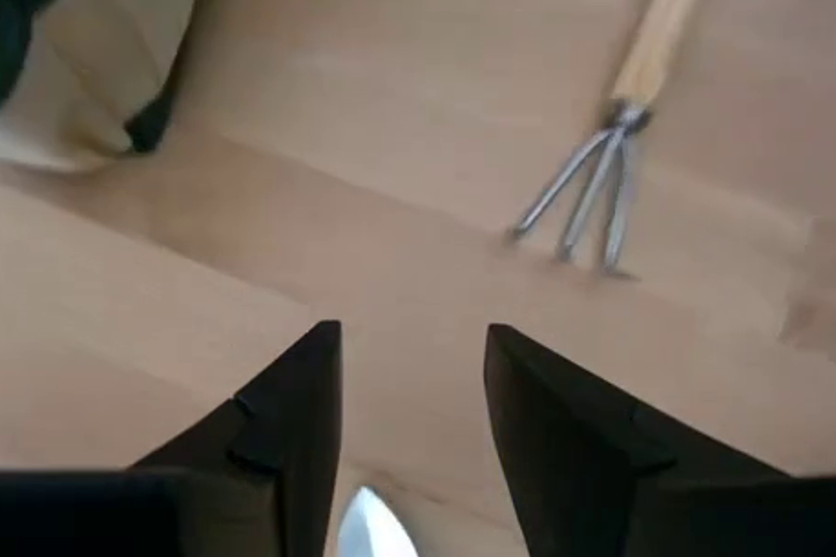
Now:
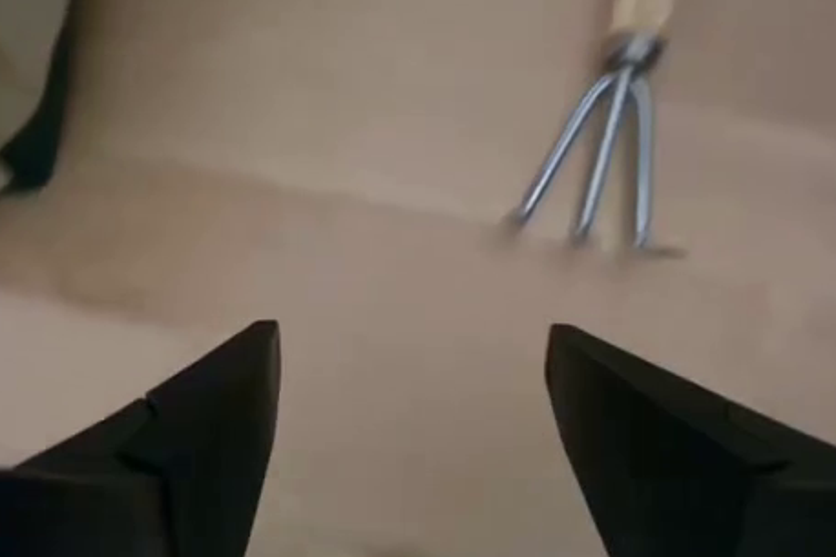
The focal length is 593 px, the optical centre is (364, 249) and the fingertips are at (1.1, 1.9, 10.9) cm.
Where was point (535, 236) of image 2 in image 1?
[527, 248]
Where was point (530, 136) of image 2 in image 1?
[536, 169]
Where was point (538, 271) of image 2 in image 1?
[525, 275]
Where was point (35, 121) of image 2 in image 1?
[156, 102]
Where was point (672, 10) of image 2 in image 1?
[662, 87]
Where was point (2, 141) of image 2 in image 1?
[132, 115]
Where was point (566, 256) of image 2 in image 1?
[550, 267]
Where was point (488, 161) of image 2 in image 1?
[499, 184]
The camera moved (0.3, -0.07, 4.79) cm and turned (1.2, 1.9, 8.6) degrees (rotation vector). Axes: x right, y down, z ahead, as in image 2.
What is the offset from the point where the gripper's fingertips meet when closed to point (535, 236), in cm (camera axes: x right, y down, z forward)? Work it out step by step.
Same point in image 1: (527, 248)
Lens distortion: small
Corrected for the turn = (527, 248) rotated by (-1.2, -1.9, -8.6) degrees = (505, 238)
Parallax in x = 505 − 535 = -30 px
Pixels from centre = 505 − 364 = 141 px
Depth = (focal length × move right − pixels from centre × move ahead) ÷ parallax = (593 × 0.3 − 141 × 4.79) ÷ (-30) = (177.9 − 675.39) ÷ (-30) = -497.49 ÷ (-30) = 16.6 cm
Right of the camera = (x − centre x) × depth ÷ focal length = (535 − 364) × 16.6 ÷ 593 = 4.8 cm
Down from the camera = (y − centre y) × depth ÷ focal length = (236 − 249) × 16.6 ÷ 593 = -0.4 cm
Offset = (right, down, depth) − fingertips = (4.8, -0.4, 16.6) − (1.1, 1.9, 10.9) = (3.7, -2.3, 5.7) cm
Between the fingers? no
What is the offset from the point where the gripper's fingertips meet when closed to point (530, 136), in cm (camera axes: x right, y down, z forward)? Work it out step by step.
Same point in image 1: (536, 169)
Lens distortion: small
Corrected for the turn = (536, 169) rotated by (-1.2, -1.9, -8.6) degrees = (502, 159)
Parallax in x = 502 − 530 = -28 px
Pixels from centre = 502 − 364 = 138 px
Depth = (focal length × move right − pixels from centre × move ahead) ÷ parallax = (593 × 0.3 − 138 × 4.79) ÷ (-28) = (177.9 − 661.02) ÷ (-28) = -483.12 ÷ (-28) = 17.3 cm
Right of the camera = (x − centre x) × depth ÷ focal length = (530 − 364) × 17.3 ÷ 593 = 4.8 cm
Down from the camera = (y − centre y) × depth ÷ focal length = (136 − 249) × 17.3 ÷ 593 = -3.3 cm
Offset = (right, down, depth) − fingertips = (4.8, -3.3, 17.3) − (1.1, 1.9, 10.9) = (3.7, -5.2, 6.4) cm
Between the fingers? no
